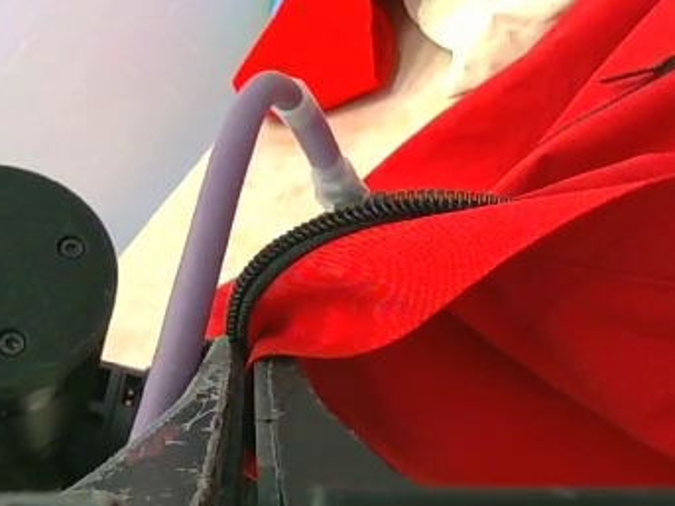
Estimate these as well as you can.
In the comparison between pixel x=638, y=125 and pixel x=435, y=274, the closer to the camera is pixel x=435, y=274.
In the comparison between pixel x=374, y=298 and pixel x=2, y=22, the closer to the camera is pixel x=374, y=298.
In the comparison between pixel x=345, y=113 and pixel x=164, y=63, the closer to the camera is pixel x=345, y=113.
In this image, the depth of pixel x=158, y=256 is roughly 727 millimeters.
